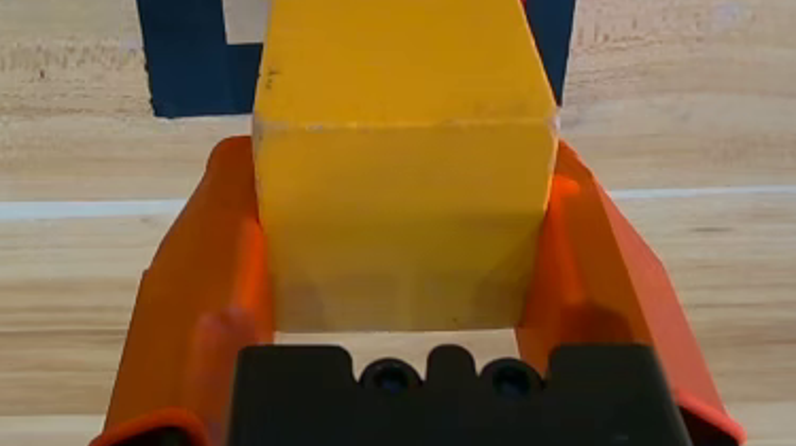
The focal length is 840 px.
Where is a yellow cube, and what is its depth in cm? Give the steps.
Location: (406, 115)
Endpoints: (255, 155), (552, 155)
Size in the image = 552 − 255 = 297 px
True size ≈ 4.0 cm
Depth = focal length × true size / size in the image = 840 × 4.0 / 297 = 11.3 cm
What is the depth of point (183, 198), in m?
0.224
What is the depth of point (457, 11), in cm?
12.8
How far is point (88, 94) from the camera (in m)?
0.206
